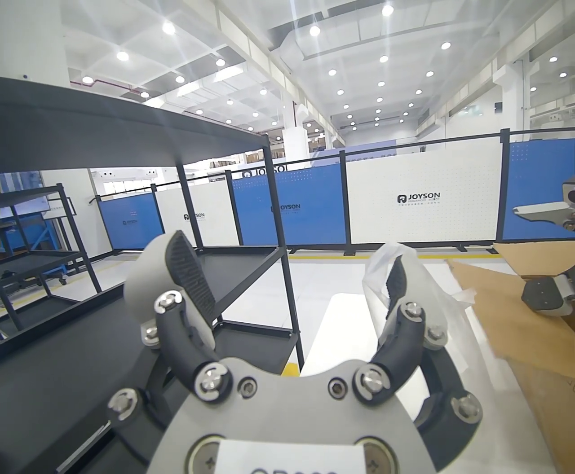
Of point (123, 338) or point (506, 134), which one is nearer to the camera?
point (123, 338)

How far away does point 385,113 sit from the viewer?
538.9cm

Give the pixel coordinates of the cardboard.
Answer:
(494, 296)

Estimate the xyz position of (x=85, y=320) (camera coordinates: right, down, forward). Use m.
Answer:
(-0.444, 0.178, 0.428)

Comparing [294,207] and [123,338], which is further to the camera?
[294,207]

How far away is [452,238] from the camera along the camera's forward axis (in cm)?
218.3

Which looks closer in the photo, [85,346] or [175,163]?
[85,346]

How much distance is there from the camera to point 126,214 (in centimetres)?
339.3

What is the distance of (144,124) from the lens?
1.002 feet

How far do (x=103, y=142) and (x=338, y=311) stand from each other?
616mm

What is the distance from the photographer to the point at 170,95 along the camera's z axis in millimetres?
4195

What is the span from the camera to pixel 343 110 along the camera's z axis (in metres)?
5.61

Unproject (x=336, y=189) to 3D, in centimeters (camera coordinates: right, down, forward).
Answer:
(48.8, -54.2, 241.0)

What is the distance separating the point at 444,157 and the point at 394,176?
471mm

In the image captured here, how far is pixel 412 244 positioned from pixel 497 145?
3.937 feet

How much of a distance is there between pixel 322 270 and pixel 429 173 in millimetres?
1432

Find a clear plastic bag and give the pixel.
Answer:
(381, 262)

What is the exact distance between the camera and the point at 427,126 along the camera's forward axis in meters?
5.26

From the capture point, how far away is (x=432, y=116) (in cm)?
520.7
